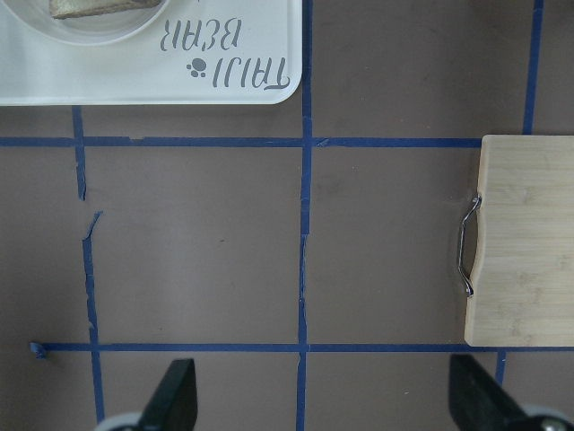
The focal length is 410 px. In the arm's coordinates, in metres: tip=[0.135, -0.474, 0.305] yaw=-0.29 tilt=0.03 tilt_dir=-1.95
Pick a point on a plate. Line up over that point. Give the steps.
Plate: pixel (106, 29)
Where the gripper would land: (301, 234)
Gap right in the image ≈ -0.196 m
Gap up in the image ≈ 0.219 m
Image right, in the arm's axes = (cos(yaw), sin(yaw)) = (cos(-0.29), sin(-0.29)) = (0.958, -0.286)
Image up, in the arm's axes = (-sin(yaw), cos(yaw)) = (0.286, 0.958)
Move = gap right × image right + gap up × image up = -0.196 × (0.958, -0.286) + 0.219 × (0.286, 0.958) = (-0.125, 0.266) m
New position = tip + move = (0.135, -0.474) + (-0.125, 0.266) = (0.010, -0.208) m
Length of the move = √((-0.125)² + 0.266²) = 0.294 m
Already lined up (within 0.02 m)? 0.294 ≥ 0.02, so no
